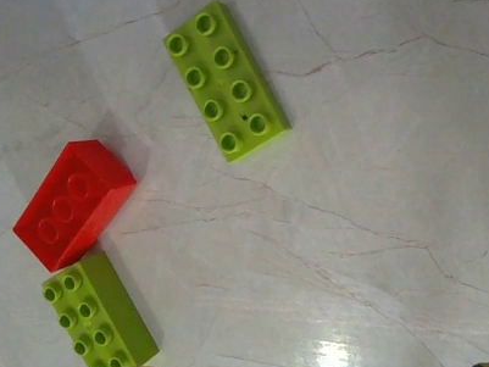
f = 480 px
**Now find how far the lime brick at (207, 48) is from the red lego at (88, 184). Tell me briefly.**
The distance is about 8.7 cm.

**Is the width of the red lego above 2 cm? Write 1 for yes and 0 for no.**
1

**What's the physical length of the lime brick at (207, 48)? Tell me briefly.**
Maybe 6.1 cm.

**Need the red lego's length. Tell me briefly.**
close to 6.7 cm

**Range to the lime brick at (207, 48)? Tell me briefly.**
It's roughly 20.6 cm from the lens.

